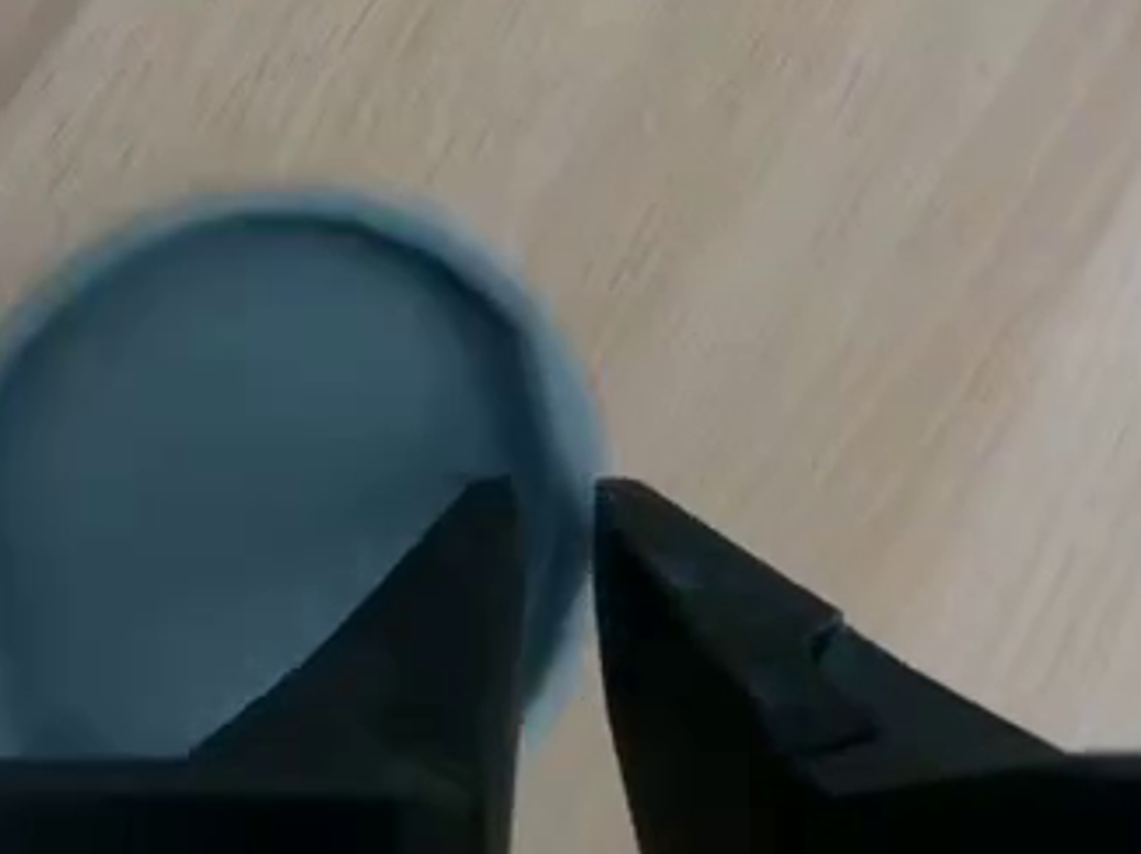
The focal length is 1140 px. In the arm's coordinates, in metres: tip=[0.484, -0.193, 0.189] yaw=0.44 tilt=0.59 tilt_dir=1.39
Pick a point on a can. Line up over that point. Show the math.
Can: pixel (239, 446)
Where the gripper would land: (435, 501)
Error right in the image: about -0.027 m
Error up in the image: about 0.007 m
Image right, in the arm's axes = (cos(yaw), sin(yaw)) = (cos(0.44), sin(0.44)) = (0.905, 0.426)
Image up, in the arm's axes = (-sin(yaw), cos(yaw)) = (-0.426, 0.905)
Move = error right * image right + error up * image up = -0.027 * (0.905, 0.426) + 0.007 * (-0.426, 0.905) = (-0.027, -0.005) m
Target = tip + move = (0.484, -0.193) + (-0.027, -0.005) = (0.457, -0.198) m
Length of the move = sqrt((-0.027)^2 + (-0.005)^2) = 0.027 m
Lined up already (within 0.02 m)? 0.027 >= 0.02, so no
